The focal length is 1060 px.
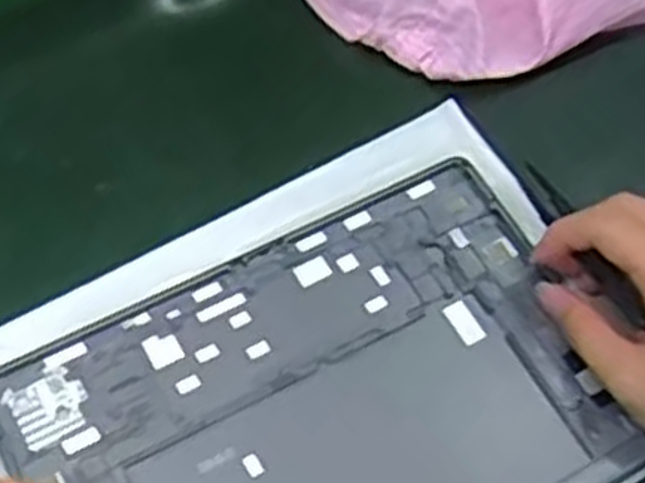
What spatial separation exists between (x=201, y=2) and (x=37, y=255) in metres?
0.17

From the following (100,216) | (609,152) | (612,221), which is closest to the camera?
(612,221)

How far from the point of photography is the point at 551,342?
48.4 cm

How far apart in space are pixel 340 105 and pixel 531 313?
0.15 metres

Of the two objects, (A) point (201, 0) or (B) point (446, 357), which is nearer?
(B) point (446, 357)

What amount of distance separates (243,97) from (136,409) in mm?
186

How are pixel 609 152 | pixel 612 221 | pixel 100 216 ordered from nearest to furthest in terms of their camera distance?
pixel 612 221 → pixel 100 216 → pixel 609 152

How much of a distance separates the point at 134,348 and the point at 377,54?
21.2 centimetres

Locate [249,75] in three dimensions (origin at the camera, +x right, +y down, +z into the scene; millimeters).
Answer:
(-39, -89, 562)

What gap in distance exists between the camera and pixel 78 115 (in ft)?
1.75

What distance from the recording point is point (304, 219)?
0.50m

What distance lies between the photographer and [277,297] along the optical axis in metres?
0.49

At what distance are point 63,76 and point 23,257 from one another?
103 millimetres

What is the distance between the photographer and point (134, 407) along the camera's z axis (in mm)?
452

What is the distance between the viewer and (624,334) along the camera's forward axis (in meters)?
0.45

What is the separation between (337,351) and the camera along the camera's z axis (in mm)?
475

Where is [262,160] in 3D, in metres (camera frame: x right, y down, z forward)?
(-0.031, -0.042, 0.546)

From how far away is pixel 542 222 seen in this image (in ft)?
1.64

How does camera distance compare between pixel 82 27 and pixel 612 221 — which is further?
pixel 82 27

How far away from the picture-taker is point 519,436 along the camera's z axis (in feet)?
1.53

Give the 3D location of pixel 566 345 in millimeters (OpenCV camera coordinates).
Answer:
(109, 46, 478)

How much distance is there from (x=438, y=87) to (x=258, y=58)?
3.85 inches
